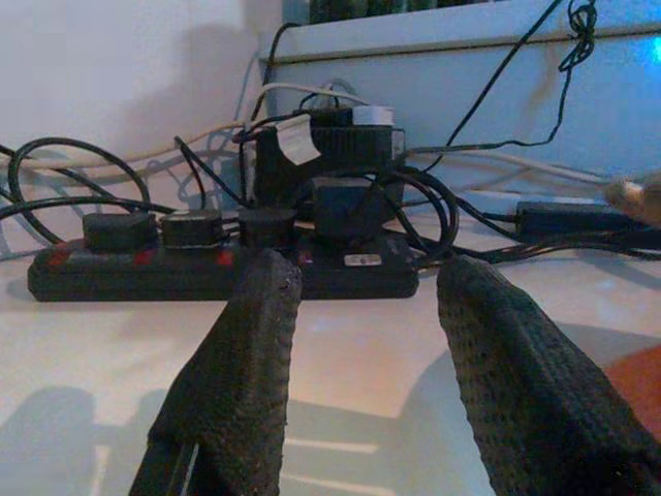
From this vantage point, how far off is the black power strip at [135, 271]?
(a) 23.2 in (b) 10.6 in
(b) 10.6 in
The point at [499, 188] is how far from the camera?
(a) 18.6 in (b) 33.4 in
(a) 18.6 in
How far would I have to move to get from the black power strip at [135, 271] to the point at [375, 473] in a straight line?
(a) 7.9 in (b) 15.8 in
(a) 7.9 in
